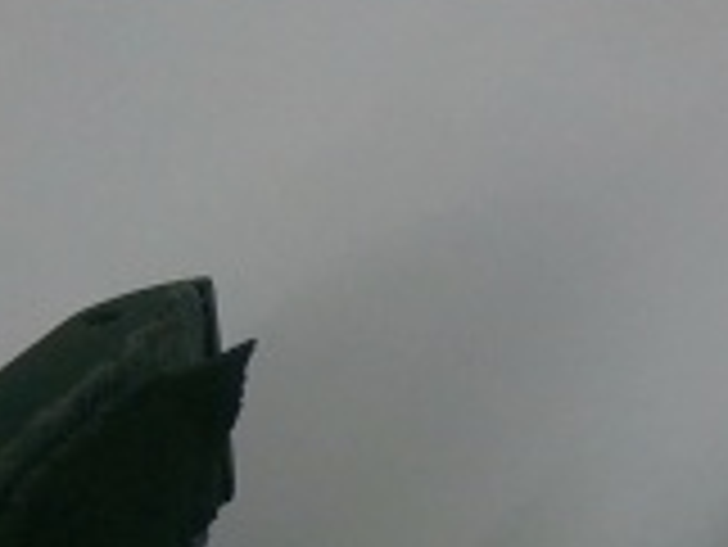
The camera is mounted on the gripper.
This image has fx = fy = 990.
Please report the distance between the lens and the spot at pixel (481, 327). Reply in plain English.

The spot at pixel (481, 327) lies at roughly 16.2cm from the camera.

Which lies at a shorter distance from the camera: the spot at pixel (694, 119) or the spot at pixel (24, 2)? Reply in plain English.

Between the spot at pixel (694, 119) and the spot at pixel (24, 2), the lens is nearest to the spot at pixel (694, 119).

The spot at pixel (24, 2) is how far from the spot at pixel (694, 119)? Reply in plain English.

Taking depth into account, the spot at pixel (694, 119) and the spot at pixel (24, 2) are 13.3cm apart.

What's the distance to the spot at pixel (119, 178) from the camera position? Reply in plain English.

The spot at pixel (119, 178) appears at a camera distance of 18.4cm.

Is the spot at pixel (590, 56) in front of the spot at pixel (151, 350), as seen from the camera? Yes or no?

no

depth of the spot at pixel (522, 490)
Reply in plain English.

The spot at pixel (522, 490) lies at roughly 14.6cm from the camera.

